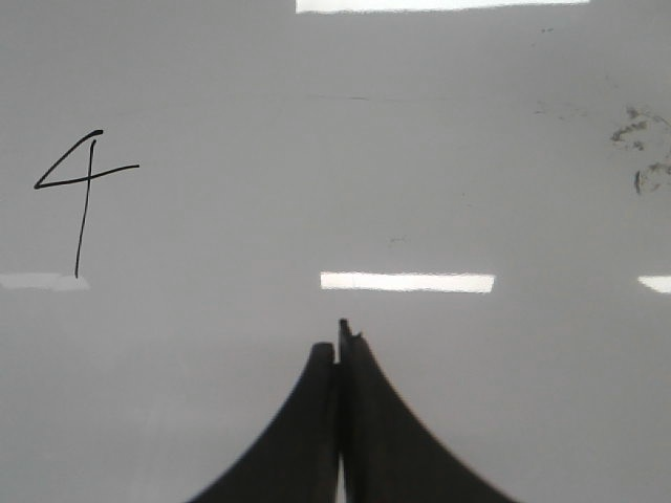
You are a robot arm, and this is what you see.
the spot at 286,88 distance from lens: 36.0 centimeters
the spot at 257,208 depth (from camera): 34.7 centimeters
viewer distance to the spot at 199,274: 34.2 centimeters
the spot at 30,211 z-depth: 35.8 centimeters
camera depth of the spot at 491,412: 31.6 centimeters
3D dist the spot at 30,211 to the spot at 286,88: 19.5 centimeters
